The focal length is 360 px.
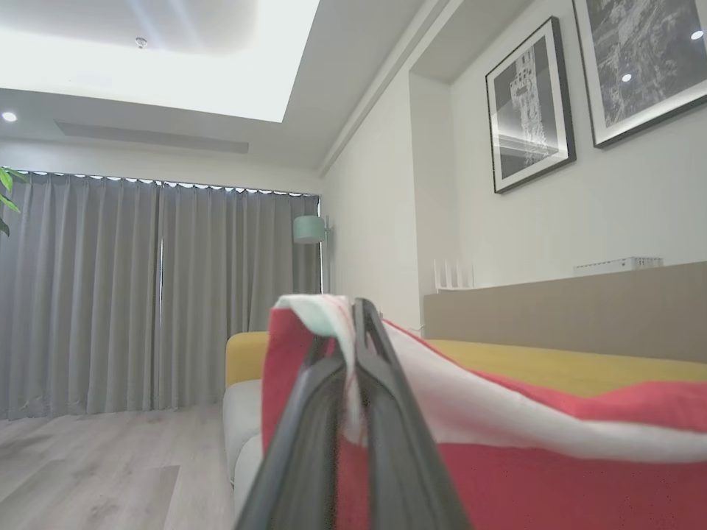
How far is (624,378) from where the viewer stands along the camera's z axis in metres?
0.666

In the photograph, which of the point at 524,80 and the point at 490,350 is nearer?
the point at 490,350

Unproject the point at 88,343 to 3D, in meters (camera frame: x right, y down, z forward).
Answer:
(-2.267, 0.672, 2.968)

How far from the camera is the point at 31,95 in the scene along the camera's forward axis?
253.5 cm

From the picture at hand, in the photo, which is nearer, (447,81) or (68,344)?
(447,81)

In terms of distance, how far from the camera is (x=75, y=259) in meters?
3.029

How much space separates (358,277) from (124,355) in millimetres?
2166

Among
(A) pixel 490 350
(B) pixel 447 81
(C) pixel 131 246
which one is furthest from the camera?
(C) pixel 131 246

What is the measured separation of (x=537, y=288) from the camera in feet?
3.925

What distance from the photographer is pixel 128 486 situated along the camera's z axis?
1588 mm

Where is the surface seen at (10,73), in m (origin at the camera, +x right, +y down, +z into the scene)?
(-2.324, -1.303, 2.333)

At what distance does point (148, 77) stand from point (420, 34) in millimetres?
1878

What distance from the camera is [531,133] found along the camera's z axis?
1.552 m

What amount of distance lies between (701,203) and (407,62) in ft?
5.345

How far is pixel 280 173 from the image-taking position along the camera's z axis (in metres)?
3.782

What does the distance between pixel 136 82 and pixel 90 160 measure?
1.088m

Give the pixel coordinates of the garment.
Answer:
(577,478)

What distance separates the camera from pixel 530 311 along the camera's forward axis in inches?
48.08
